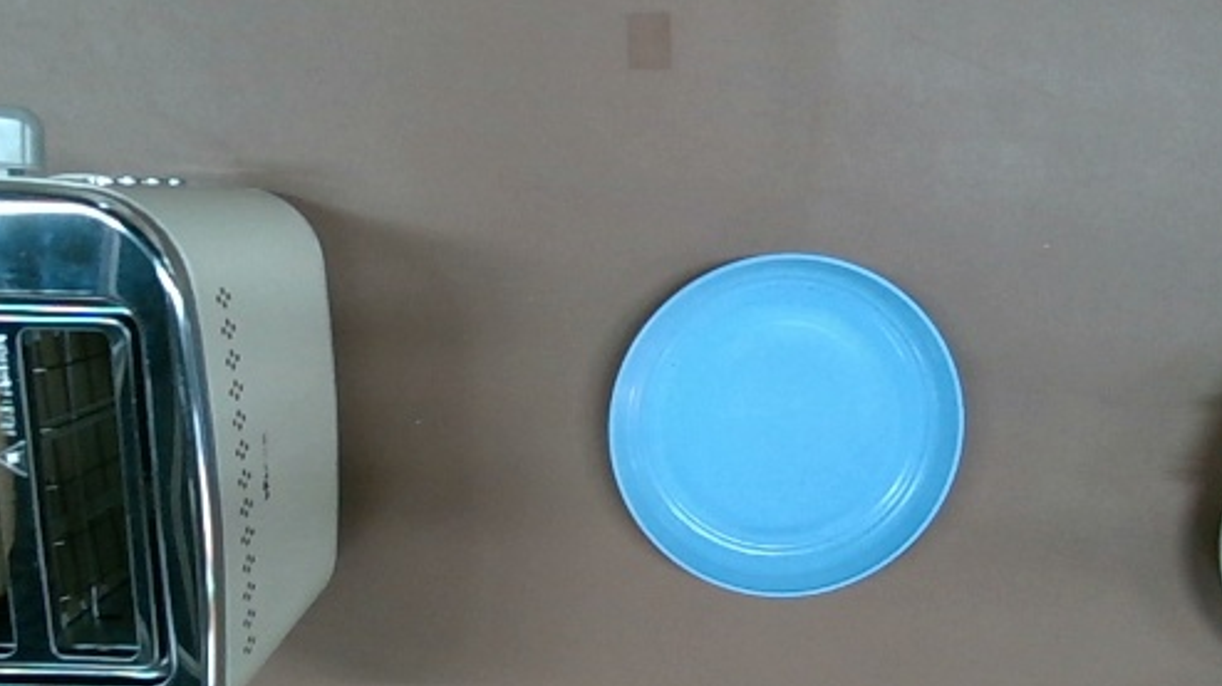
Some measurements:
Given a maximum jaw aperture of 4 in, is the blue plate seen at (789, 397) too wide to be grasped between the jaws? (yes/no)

Yes

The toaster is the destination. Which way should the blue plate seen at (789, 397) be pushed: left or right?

Left

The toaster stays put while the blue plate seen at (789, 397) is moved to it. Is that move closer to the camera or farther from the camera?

Closer

